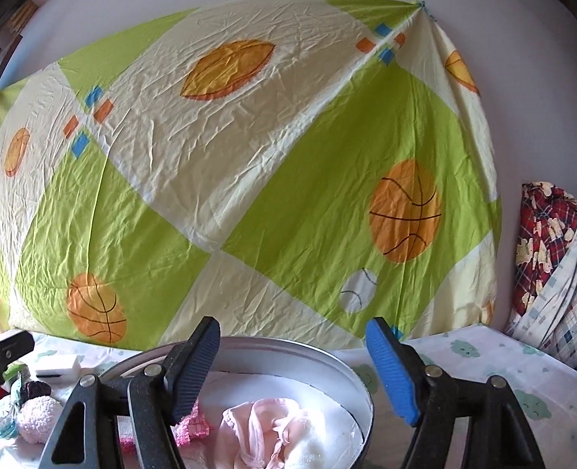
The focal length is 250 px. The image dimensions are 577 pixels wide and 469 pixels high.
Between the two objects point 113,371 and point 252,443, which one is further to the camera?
point 113,371

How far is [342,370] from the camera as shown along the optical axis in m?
0.221

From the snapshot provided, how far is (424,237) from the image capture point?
0.364 m

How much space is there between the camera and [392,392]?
7.3cm

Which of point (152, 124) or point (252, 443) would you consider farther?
point (152, 124)

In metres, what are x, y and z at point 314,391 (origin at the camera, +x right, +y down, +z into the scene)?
(0.032, 0.189, 0.253)

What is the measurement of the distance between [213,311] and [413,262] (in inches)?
13.13

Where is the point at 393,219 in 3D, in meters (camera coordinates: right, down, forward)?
(0.164, -0.026, 0.361)

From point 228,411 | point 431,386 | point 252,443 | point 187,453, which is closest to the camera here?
point 431,386

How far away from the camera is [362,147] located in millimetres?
360

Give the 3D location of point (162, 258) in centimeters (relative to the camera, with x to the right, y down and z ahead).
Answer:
(-18.6, 3.2, 33.1)

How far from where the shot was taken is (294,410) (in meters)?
0.185

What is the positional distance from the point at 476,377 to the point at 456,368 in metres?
0.040

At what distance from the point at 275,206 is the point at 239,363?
225mm

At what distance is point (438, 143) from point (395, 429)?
435 mm

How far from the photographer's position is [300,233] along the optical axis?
36.6 cm

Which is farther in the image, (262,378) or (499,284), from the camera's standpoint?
(499,284)

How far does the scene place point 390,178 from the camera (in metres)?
0.361

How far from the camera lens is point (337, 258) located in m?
0.368

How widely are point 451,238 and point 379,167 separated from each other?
17.8 cm

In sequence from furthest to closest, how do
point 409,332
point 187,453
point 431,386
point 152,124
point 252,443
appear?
1. point 409,332
2. point 152,124
3. point 252,443
4. point 187,453
5. point 431,386

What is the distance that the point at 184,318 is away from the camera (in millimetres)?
360

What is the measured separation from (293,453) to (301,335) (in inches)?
9.32
